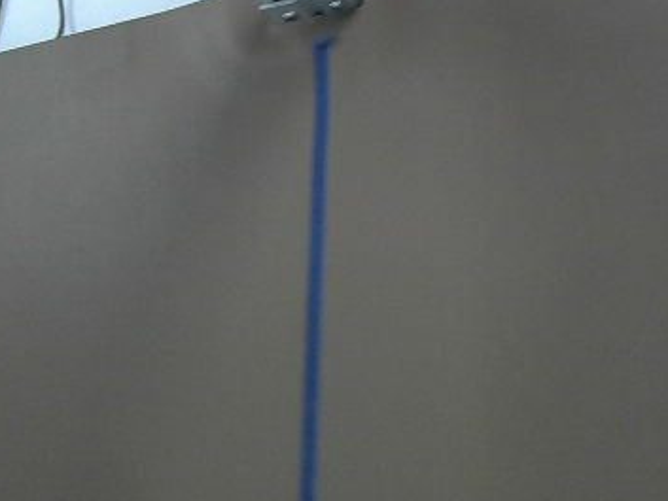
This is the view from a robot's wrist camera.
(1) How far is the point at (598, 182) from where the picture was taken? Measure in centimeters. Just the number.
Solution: 45.0
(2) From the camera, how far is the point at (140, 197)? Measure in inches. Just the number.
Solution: 23.5
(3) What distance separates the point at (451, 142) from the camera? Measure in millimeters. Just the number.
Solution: 494
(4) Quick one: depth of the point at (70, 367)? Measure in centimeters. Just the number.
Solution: 59.9
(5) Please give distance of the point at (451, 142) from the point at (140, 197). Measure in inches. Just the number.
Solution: 8.8
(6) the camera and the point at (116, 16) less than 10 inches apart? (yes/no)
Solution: no
